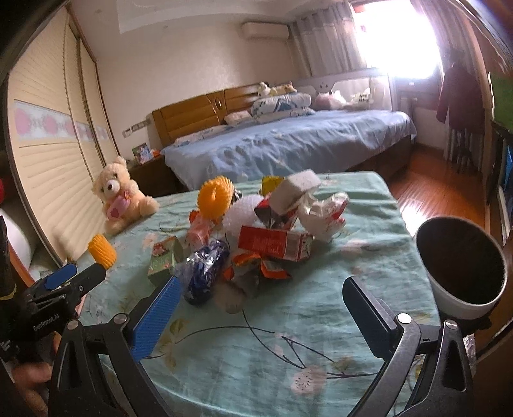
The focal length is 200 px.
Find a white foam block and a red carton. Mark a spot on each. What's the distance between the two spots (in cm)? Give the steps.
White foam block: pixel (298, 188), depth ≈ 22.4 cm
Red carton: pixel (276, 245), depth ≈ 21.6 cm
Gap in the image plane ≈ 7.0 cm
Depth gap = 22.4 - 21.6 = 0.8 cm
Distance = √(gap in the image plane² + depth gap²) = √(7.0² + 0.8²) = 7.0 cm
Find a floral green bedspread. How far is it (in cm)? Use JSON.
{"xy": [289, 337], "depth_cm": 15.8}
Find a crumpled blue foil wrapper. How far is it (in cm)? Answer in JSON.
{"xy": [205, 269], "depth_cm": 22.3}
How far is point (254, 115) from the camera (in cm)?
179.7
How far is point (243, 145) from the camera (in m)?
0.66
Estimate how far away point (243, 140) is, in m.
0.71
